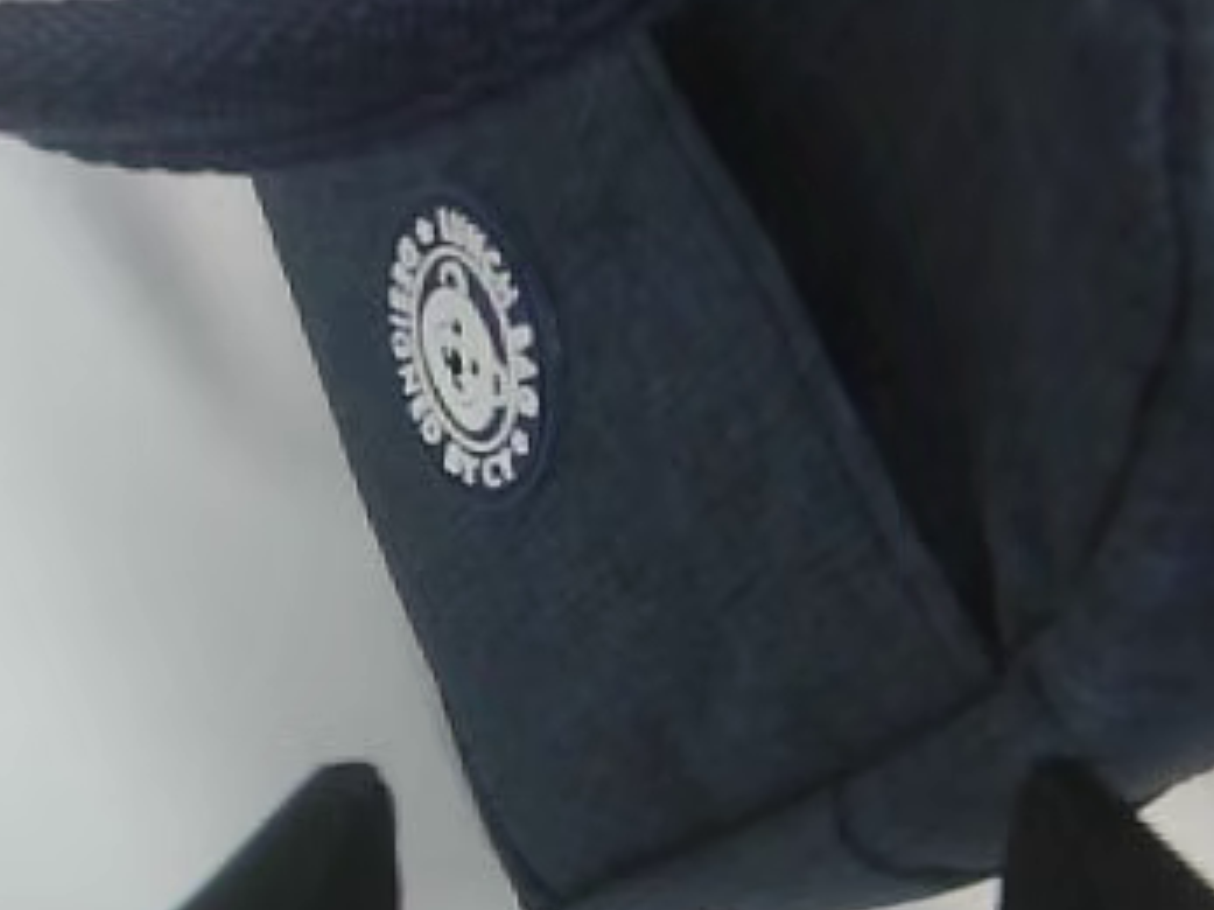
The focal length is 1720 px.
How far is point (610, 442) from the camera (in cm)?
18.4
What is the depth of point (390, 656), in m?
0.27
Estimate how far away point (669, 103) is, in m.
0.16
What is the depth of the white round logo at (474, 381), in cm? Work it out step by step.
Actual size ≈ 3.4 cm
Endpoints: (432, 212), (501, 487)
Size in the image = √((501 − 432)² + (487 − 212)²) = 284 px
Distance = focal length × actual size / size in the image = 1720 × 3.4 / 284 = 20.6 cm
